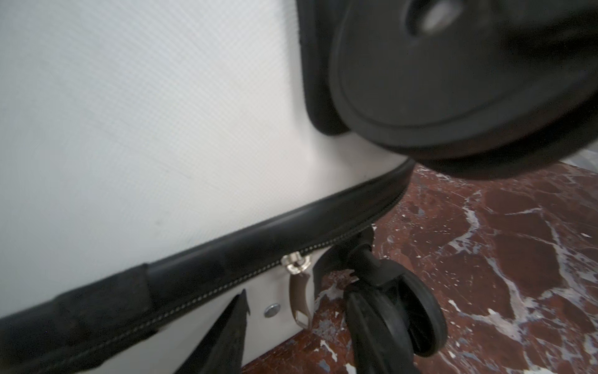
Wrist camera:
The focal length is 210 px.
<question>Which wording, closer to or farther from, turns 'the zipper seen at (293,262) is ___ the lens than the luggage seen at (129,129)' into an incorrect statement?
[A] farther from [B] closer to</question>
<answer>B</answer>
<question>If a robot asked for the rightmost of the zipper seen at (293,262) and the luggage seen at (129,129) picked the zipper seen at (293,262), did it make a mistake?
[A] yes [B] no</question>
<answer>B</answer>
<question>Suppose something hits the zipper seen at (293,262) on the side next to the luggage seen at (129,129). Does the zipper seen at (293,262) move right or left in the image?
[A] left [B] right</question>
<answer>B</answer>
